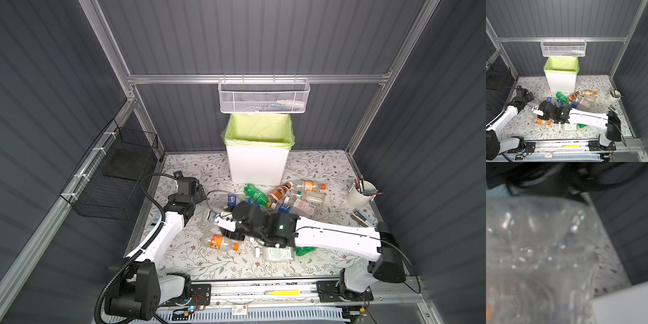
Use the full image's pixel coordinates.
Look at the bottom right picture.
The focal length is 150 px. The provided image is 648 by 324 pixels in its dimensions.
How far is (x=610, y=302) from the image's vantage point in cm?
39.8

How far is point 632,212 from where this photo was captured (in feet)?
2.193

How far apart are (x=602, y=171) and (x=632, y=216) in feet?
1.865

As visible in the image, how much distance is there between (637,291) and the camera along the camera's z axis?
1.170ft

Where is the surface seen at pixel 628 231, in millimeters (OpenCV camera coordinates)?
(219, -39, 681)

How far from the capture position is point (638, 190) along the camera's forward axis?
2.135ft

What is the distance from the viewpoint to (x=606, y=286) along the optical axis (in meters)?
0.563

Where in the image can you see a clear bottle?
(524, 263)

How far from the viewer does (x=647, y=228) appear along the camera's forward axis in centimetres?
63.6

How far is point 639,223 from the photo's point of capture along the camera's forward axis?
2.138 feet

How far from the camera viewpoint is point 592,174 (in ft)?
0.456

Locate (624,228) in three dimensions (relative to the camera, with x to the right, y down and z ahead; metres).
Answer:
(0.210, -0.048, 0.691)
